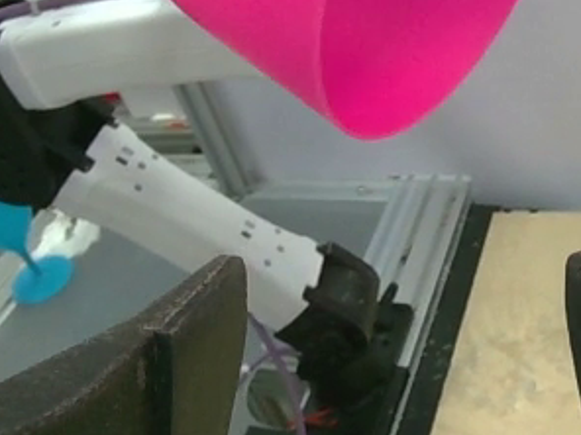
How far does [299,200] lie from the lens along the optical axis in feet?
3.150

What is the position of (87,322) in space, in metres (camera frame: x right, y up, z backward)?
(-0.226, -0.118, -0.920)

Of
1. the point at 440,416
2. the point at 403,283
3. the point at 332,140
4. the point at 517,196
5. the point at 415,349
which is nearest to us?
the point at 440,416

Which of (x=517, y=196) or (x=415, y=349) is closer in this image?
(x=415, y=349)

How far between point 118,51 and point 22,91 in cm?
7.5

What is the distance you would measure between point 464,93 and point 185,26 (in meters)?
0.419

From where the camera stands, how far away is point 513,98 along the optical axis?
0.768m

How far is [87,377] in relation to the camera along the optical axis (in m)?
0.092

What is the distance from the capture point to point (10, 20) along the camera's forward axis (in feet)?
1.650

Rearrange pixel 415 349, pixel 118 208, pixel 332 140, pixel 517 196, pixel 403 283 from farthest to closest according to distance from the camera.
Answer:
pixel 332 140
pixel 517 196
pixel 403 283
pixel 415 349
pixel 118 208

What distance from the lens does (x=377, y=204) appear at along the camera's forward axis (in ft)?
2.963

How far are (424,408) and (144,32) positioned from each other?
0.405 metres

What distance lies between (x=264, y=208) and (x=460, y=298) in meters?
0.308

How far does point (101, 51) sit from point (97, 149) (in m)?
0.099

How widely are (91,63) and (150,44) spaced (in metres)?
0.043

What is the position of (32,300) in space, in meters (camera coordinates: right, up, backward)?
(-0.305, -0.098, -0.981)

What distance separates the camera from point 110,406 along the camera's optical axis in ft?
0.283

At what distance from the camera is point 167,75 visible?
1.555 ft

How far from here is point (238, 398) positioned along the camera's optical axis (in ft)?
2.455

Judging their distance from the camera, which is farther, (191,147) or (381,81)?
(191,147)

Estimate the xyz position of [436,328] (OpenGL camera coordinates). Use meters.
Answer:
(0.141, -0.107, -0.739)

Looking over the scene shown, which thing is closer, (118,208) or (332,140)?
(118,208)

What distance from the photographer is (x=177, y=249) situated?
23.09 inches
